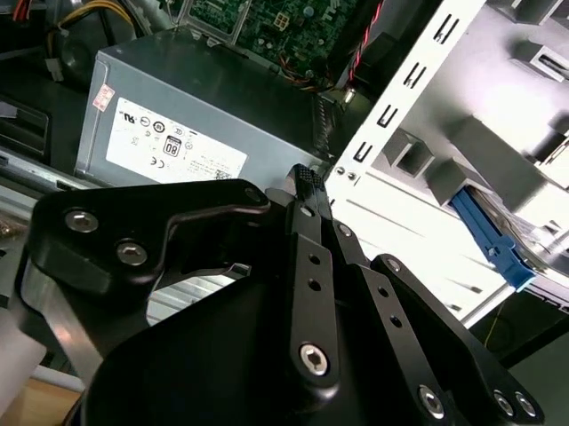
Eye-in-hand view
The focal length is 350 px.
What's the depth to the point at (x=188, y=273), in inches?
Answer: 3.9
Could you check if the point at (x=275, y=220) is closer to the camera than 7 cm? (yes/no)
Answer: No
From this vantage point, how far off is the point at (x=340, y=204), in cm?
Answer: 20.5
